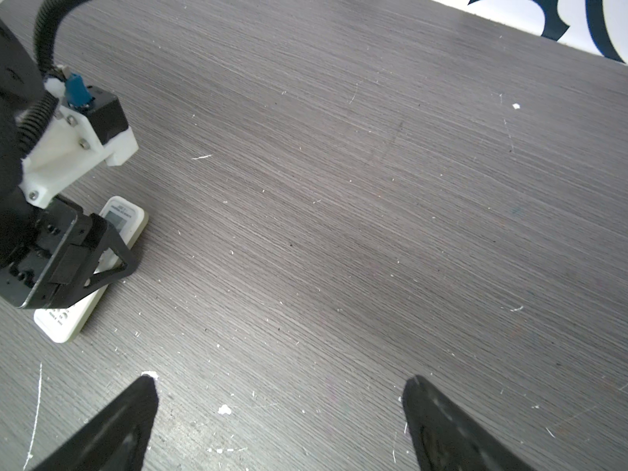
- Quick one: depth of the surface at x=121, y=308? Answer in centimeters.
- ~23.8 centimetres
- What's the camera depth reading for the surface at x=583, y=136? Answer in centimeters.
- ~32.1 centimetres
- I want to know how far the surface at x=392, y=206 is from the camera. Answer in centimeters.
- ~28.4 centimetres
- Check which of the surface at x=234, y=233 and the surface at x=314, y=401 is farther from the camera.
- the surface at x=234, y=233
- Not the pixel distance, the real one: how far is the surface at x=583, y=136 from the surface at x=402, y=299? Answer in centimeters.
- ~26.2 centimetres
